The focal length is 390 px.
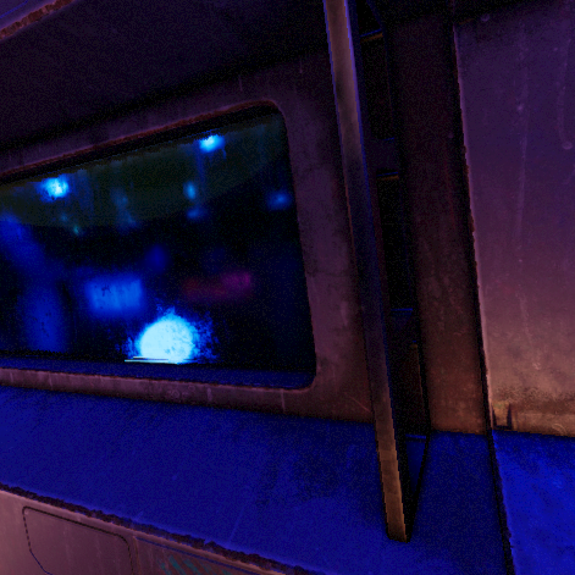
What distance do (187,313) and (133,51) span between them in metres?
1.20

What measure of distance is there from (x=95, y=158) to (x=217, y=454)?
1571 mm

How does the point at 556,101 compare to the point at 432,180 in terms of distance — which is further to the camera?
the point at 432,180

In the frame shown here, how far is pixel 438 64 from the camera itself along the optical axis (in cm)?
120

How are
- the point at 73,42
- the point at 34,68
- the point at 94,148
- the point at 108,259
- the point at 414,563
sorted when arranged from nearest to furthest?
the point at 414,563
the point at 73,42
the point at 34,68
the point at 94,148
the point at 108,259

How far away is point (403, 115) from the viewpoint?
1.27m

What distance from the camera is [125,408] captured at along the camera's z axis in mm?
1960

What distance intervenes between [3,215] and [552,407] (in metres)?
2.96

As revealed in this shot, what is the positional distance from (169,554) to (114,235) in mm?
1473

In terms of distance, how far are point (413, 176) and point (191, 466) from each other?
4.40 feet

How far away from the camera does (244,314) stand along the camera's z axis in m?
1.87

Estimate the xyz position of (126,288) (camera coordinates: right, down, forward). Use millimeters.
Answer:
(-894, -1, 2113)

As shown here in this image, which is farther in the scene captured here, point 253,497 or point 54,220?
point 54,220

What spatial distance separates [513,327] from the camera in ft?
3.93

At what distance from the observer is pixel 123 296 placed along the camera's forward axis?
2132mm

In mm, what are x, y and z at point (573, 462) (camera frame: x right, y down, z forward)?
(754, 454, 1147)

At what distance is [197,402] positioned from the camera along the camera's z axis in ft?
6.11

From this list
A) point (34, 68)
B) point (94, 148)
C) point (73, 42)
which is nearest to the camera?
point (73, 42)

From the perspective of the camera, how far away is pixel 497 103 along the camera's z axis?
107cm

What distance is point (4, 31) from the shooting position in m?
1.14

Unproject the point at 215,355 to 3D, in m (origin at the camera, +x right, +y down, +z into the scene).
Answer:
(-0.37, 0.33, 1.99)

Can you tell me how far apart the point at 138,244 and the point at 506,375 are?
5.60 feet

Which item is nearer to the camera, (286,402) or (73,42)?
(73,42)
